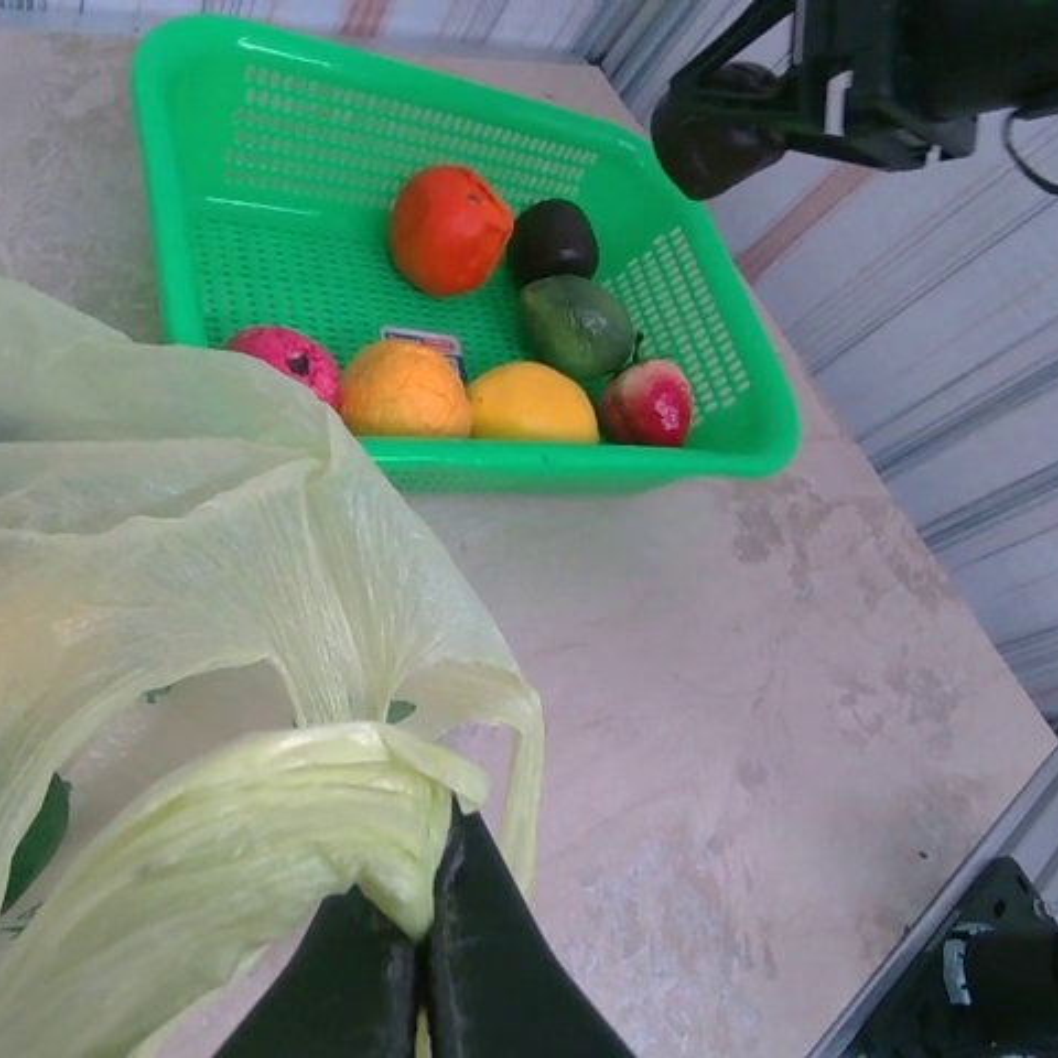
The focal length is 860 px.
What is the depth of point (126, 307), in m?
0.452
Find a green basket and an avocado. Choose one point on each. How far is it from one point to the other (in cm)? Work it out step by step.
Green basket: pixel (285, 137), depth ≈ 48.9 cm
Avocado: pixel (578, 329), depth ≈ 51.4 cm
Gap in the image plane ≈ 20.1 cm
Depth gap = 51.4 - 48.9 = 2.5 cm
Total distance = √(gap in the image plane² + depth gap²) = √(20.1² + 2.5²) = 20.3 cm
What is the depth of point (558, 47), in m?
0.820
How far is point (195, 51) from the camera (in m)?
0.427
